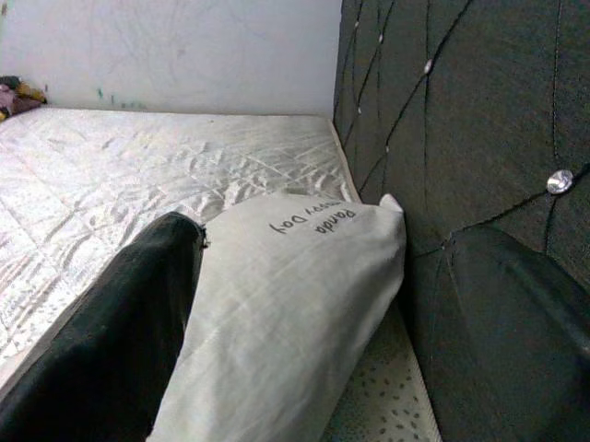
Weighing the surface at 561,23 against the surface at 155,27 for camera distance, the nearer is the surface at 561,23.
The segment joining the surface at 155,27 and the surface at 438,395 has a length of 127.2 centimetres.
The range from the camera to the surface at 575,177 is 25.0 centimetres.
